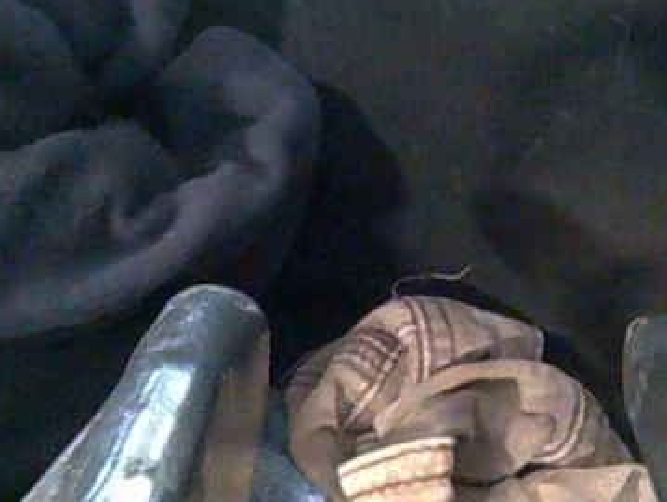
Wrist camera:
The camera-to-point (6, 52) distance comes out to 5.2 inches.
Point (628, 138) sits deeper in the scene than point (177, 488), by 4.5 inches.
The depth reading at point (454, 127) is 8.6 inches.
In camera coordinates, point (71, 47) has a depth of 5.8 inches.
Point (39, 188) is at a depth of 5.0 inches.
